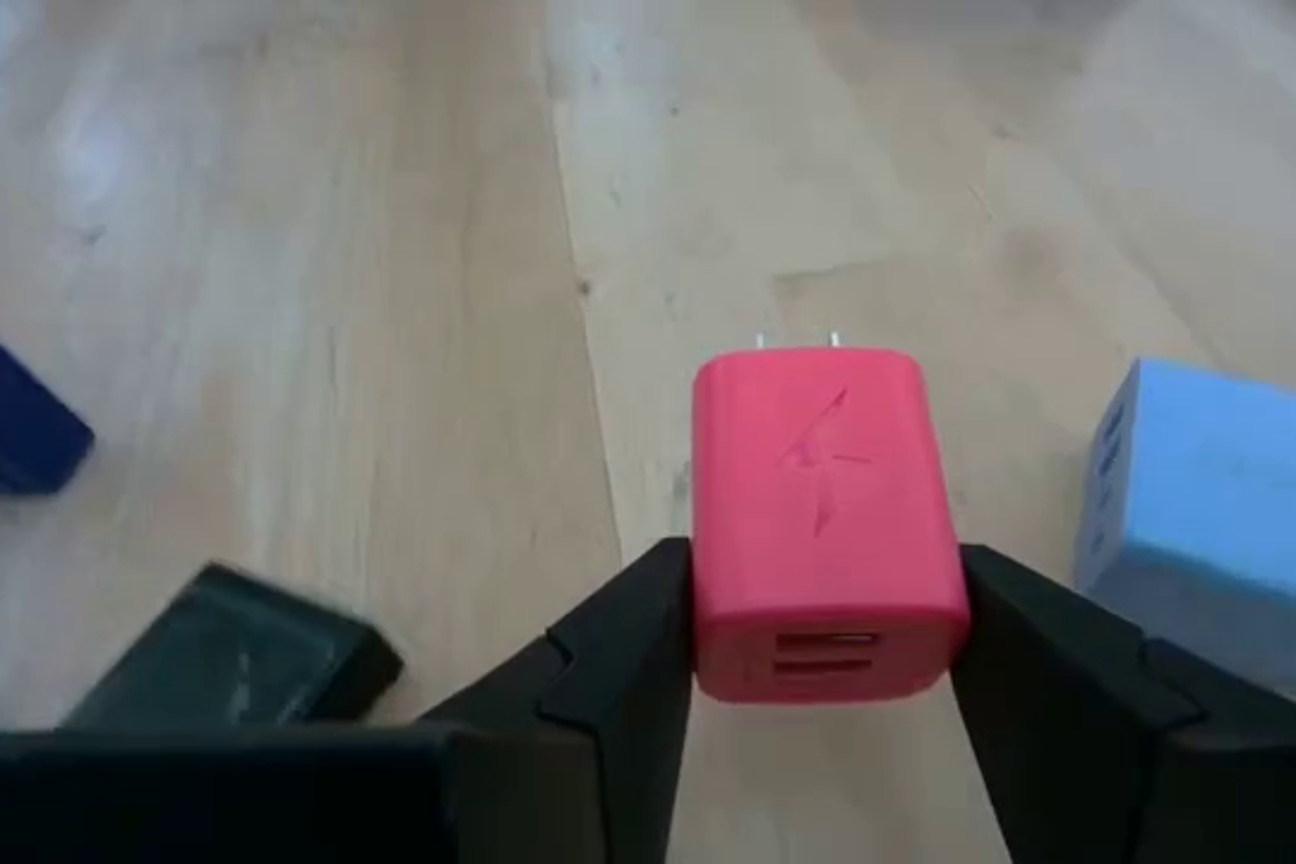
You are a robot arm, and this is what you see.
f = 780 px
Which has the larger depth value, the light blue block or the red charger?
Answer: The light blue block is deeper.
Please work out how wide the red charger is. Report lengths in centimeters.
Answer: 3 centimetres, roughly.
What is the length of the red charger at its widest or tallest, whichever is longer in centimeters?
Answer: About 5 centimetres, I think.
